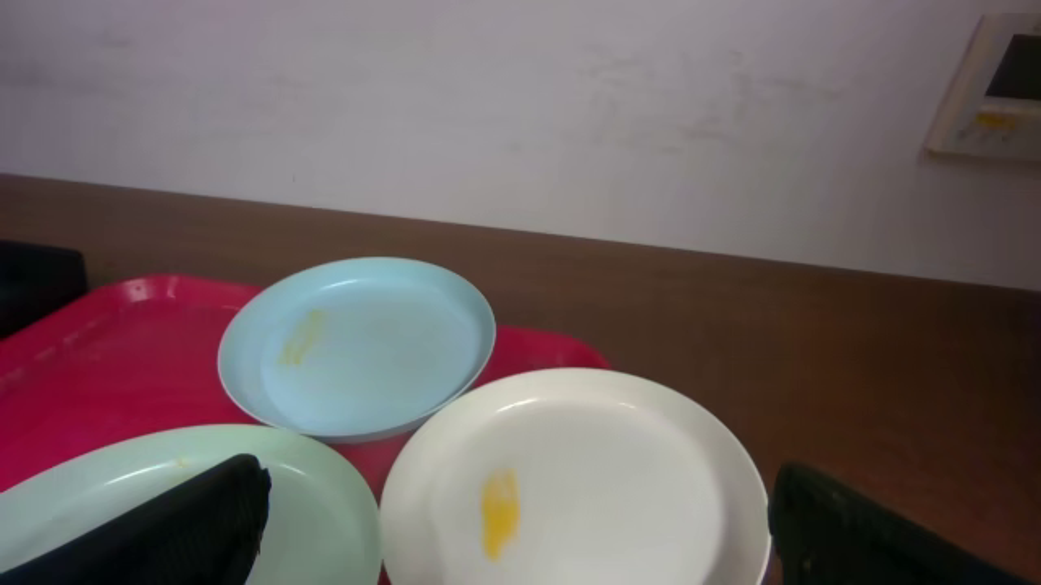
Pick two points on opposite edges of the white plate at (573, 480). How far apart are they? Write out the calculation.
Physical span ≈ 18.5 cm
Edge pixels: (389, 476), (758, 476)
Apparent span = 758 - 389 = 369 px
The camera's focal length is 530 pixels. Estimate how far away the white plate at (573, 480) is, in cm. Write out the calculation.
Depth = focal length * physical span / apparent span = 530 * 18.5 / 369 = 26.6 cm
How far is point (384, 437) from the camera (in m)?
0.321
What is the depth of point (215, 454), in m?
0.288
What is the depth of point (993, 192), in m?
0.550
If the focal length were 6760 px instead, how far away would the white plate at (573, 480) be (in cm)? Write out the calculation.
Depth = focal length * physical span / apparent span = 6760 * 18.5 / 369 = 338.9 cm
